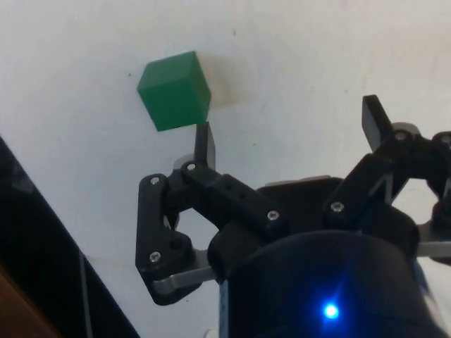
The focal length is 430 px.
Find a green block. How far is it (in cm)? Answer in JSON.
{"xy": [173, 87], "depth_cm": 37.4}
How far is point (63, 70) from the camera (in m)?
0.429
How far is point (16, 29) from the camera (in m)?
0.404
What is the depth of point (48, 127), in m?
0.478
